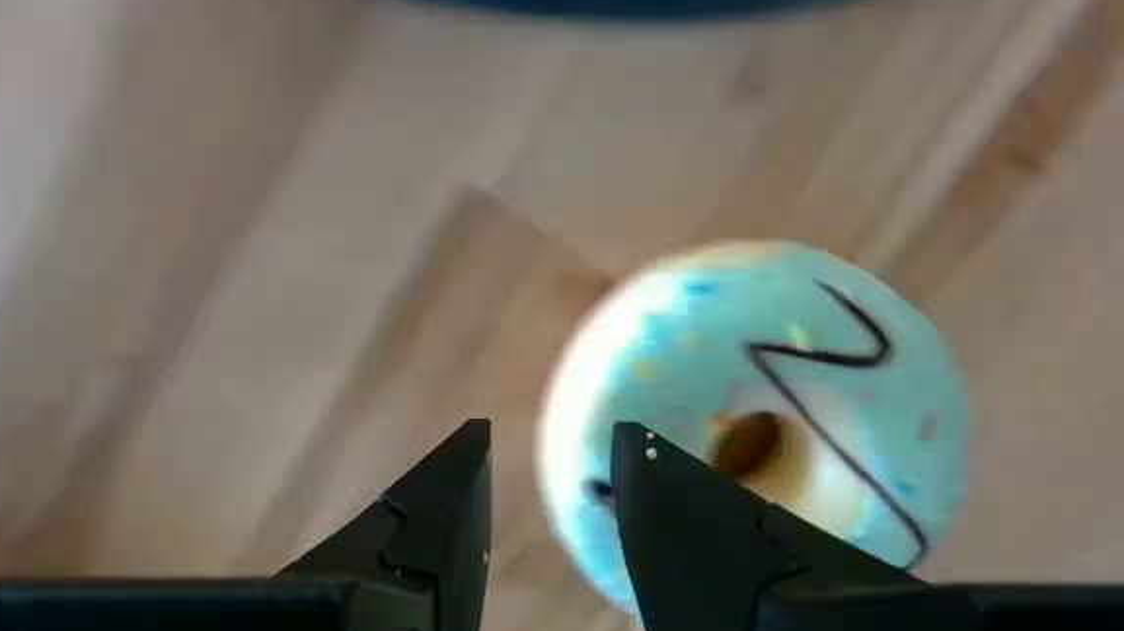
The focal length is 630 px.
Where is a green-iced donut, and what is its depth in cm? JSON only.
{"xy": [756, 446], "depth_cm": 12.4}
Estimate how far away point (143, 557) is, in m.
0.14
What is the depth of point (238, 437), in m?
0.14
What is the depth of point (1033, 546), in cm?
16.0
